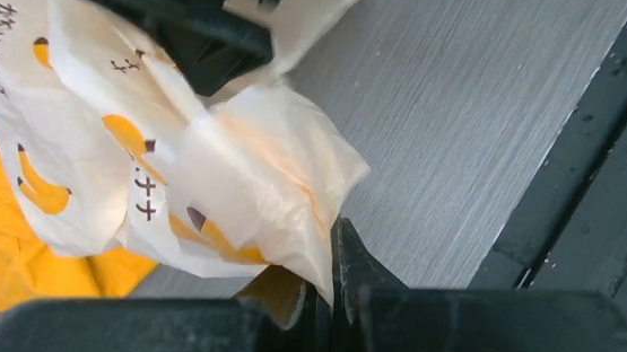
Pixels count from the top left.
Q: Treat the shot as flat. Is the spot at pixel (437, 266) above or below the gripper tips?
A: Below
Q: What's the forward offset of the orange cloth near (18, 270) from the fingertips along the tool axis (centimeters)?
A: Roughly 10.0 centimeters
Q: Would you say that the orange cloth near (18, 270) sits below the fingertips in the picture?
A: Yes
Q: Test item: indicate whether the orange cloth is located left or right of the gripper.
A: Left
